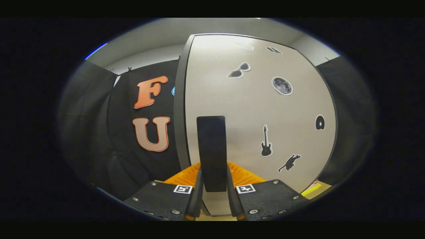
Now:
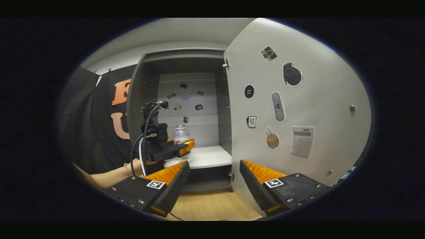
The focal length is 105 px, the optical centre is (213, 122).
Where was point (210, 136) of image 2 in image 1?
hidden
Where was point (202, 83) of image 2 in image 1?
hidden
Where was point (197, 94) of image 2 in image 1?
hidden
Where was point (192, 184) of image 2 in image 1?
hidden
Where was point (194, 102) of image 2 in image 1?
hidden
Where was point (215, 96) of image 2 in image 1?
hidden
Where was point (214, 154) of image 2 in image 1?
hidden
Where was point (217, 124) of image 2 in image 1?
hidden
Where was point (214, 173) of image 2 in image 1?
hidden
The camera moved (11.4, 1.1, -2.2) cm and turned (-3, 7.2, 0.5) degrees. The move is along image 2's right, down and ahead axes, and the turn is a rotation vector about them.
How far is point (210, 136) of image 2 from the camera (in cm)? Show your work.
Same point in image 1: hidden, so can't triangulate
Depth by eye ≈ 27.9 cm
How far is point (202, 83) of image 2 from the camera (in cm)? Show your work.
Same point in image 1: hidden, so can't triangulate
Depth by eye ≈ 27.2 cm
